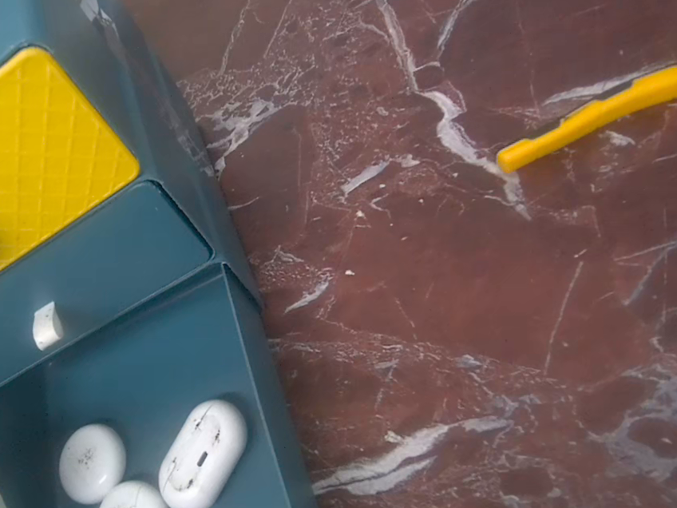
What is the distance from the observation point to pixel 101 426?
0.331 metres

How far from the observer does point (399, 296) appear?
34.7 centimetres

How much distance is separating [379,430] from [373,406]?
0.013 metres

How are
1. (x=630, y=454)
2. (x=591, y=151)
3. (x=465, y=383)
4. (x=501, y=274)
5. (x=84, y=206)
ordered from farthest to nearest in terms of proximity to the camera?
(x=591, y=151) > (x=501, y=274) > (x=465, y=383) > (x=630, y=454) > (x=84, y=206)

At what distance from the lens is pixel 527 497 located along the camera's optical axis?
0.928 ft

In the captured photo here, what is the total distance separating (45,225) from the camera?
225mm

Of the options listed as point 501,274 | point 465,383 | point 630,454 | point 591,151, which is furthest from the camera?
point 591,151

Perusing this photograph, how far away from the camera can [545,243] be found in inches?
13.45

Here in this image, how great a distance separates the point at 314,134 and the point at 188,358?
0.181m

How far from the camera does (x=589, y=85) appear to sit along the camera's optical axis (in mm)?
382

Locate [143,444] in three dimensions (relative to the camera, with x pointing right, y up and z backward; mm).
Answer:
(-130, -119, -334)

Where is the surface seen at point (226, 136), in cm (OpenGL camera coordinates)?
(-9.5, 8.9, -44.9)

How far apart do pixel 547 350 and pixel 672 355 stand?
0.048 meters

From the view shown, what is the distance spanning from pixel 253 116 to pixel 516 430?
0.946ft

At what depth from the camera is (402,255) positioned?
1.179 ft

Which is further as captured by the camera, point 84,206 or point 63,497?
point 63,497

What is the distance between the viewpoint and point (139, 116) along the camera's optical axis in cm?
25.7

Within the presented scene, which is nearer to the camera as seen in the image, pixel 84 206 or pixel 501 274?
pixel 84 206

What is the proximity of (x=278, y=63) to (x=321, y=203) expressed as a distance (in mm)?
142

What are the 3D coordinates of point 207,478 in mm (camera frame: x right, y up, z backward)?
(-75, -121, -295)

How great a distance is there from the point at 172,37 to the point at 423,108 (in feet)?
0.887

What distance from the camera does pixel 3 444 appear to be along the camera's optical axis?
299mm

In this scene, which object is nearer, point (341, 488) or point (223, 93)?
point (341, 488)
